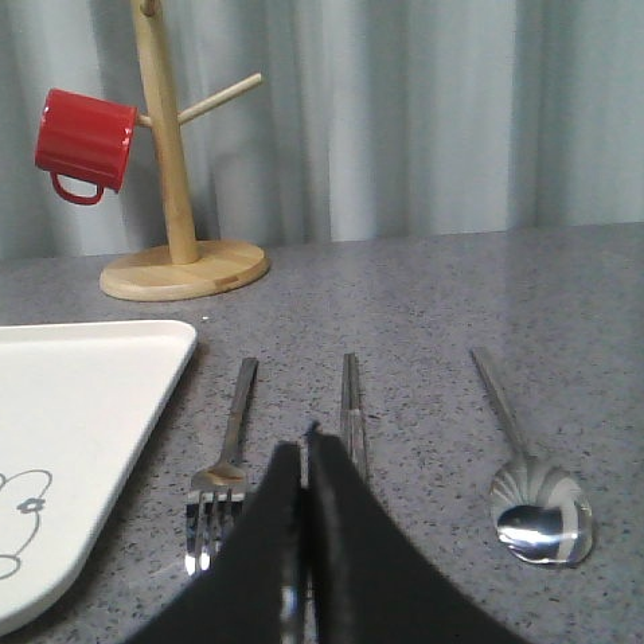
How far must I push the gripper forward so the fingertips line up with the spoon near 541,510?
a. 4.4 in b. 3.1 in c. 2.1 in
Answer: a
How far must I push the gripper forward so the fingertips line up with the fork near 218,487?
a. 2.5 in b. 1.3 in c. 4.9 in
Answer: c
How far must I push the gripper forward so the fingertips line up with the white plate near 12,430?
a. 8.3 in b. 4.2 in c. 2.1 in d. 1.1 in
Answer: a
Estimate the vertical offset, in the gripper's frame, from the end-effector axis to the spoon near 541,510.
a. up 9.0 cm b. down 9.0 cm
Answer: b
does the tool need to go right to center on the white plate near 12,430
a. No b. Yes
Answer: a
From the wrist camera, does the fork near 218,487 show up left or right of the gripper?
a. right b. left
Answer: b
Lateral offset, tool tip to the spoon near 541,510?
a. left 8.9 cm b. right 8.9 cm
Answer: b
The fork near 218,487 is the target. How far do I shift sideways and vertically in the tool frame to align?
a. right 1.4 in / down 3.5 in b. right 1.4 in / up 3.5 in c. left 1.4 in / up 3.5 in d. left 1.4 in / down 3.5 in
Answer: d
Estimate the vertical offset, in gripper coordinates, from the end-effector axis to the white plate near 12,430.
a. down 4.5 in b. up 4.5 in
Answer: a
